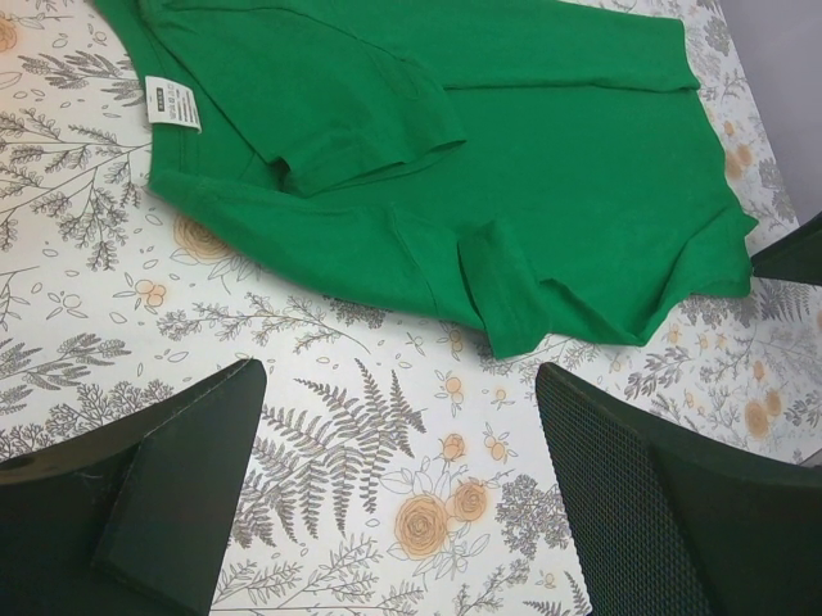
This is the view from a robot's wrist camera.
### how much do we shift the wrist sideways to center the fingers on the green t-shirt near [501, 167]
In inches, please.
Right by 3.4 inches.

### How much does the wrist need to advance for the fingertips to be even with the green t-shirt (inches)?
11.5 inches.

